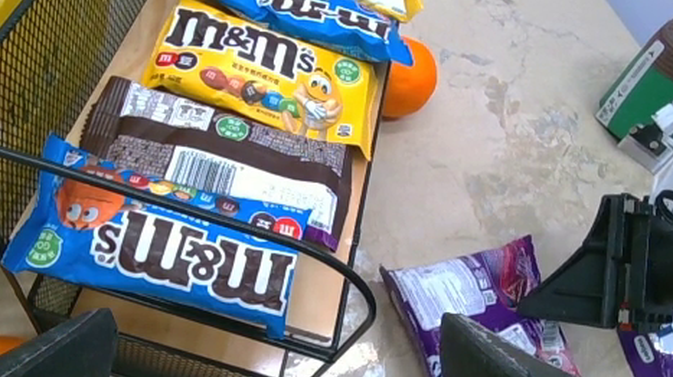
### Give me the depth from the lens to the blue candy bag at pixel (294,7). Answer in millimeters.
327 mm

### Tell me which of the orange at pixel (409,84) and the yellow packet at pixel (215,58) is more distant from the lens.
the orange

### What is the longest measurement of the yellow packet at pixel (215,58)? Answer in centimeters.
11.9 cm

